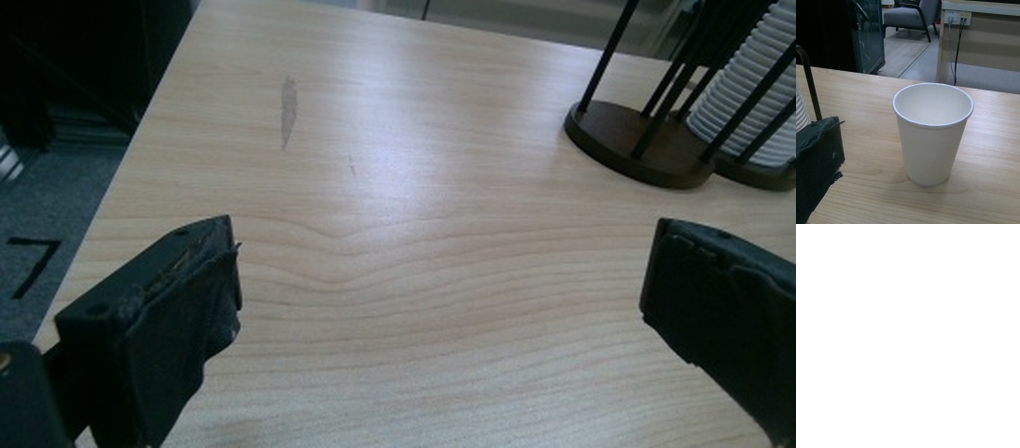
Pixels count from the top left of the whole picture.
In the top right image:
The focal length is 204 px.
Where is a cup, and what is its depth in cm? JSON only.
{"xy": [932, 135], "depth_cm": 16.5}
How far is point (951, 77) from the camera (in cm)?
164.0
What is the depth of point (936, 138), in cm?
16.7
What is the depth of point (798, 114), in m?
0.21
